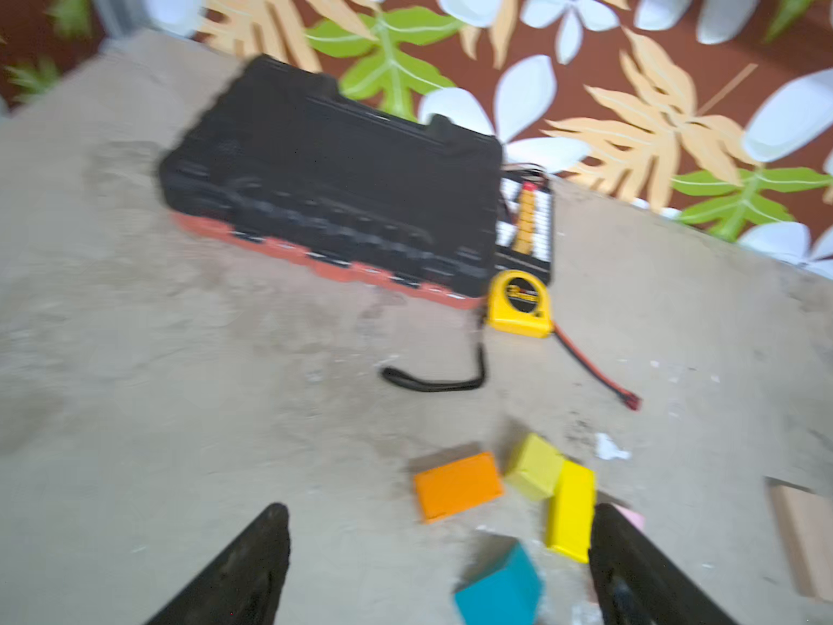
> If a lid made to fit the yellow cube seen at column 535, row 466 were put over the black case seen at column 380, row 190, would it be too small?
Yes
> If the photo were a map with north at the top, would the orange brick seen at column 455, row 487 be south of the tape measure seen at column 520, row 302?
Yes
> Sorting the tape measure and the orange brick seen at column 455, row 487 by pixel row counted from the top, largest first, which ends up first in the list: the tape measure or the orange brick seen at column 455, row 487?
The orange brick
